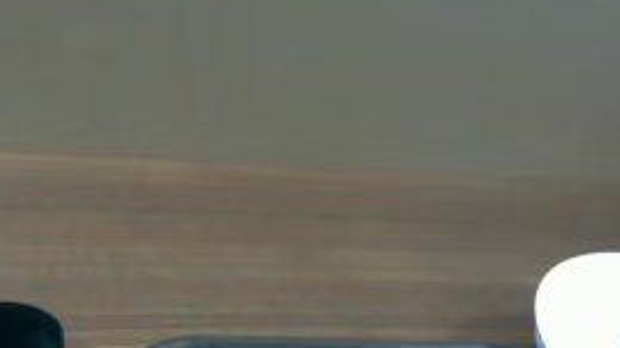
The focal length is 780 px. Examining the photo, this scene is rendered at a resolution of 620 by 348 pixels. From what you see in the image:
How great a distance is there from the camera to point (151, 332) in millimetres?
411

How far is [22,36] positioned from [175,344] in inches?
11.41

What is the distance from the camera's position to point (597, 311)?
18.40 inches

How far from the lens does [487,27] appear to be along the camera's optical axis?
2.152 ft

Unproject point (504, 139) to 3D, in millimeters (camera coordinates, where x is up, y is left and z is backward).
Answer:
(28, -162, -707)

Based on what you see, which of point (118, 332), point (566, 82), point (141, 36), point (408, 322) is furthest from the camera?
point (566, 82)

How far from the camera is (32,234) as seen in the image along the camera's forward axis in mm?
477

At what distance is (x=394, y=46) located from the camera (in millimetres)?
640

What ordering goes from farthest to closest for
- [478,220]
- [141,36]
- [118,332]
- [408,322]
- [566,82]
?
[566,82] → [478,220] → [141,36] → [408,322] → [118,332]

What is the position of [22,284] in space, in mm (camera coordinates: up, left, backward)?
(-63, 166, -425)

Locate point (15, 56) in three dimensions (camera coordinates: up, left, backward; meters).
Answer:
(0.088, 0.217, -0.553)

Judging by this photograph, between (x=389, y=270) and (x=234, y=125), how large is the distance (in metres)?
0.183

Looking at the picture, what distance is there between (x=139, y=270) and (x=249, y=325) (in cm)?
8.0

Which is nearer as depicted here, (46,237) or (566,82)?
(46,237)

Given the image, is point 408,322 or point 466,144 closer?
point 408,322

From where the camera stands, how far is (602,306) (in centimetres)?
47.1

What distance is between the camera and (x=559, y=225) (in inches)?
25.81

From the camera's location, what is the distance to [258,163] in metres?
0.649

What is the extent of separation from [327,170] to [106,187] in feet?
0.640

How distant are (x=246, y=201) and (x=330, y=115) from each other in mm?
113

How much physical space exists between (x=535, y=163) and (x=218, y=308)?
0.386 m

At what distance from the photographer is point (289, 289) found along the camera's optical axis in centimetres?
48.0
